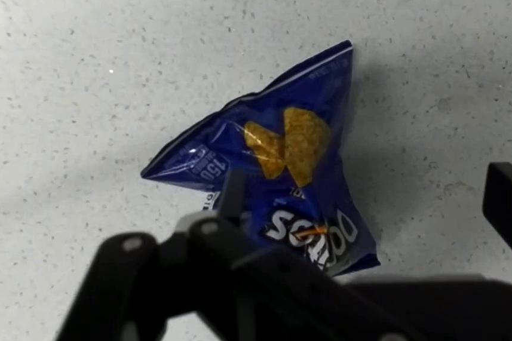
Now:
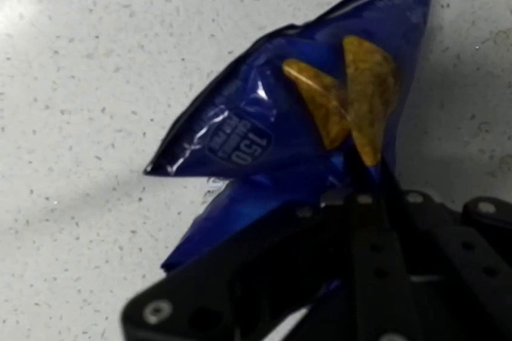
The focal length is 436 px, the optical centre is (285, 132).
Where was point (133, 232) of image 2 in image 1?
hidden
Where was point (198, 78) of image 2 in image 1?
hidden
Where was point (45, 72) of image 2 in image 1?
[104, 131]
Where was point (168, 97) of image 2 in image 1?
hidden
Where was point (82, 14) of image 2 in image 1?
[137, 88]
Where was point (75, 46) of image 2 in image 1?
[130, 111]
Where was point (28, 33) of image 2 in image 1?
[92, 102]
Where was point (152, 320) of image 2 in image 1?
on the gripper
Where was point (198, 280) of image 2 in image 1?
on the gripper
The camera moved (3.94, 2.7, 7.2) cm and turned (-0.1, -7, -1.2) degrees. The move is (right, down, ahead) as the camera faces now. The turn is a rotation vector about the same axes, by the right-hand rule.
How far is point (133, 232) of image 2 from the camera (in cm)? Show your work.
Same point in image 1: hidden, so can't triangulate
Depth by eye ≈ 23.9 cm
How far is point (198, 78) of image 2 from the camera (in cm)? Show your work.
Same point in image 1: hidden, so can't triangulate
Depth by eye ≈ 21.4 cm
